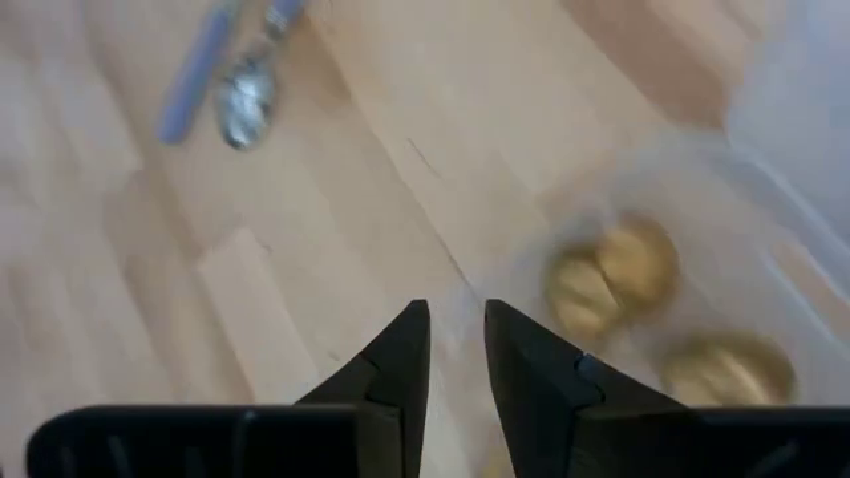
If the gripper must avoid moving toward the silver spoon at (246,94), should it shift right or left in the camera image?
right
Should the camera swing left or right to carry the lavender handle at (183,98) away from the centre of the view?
right
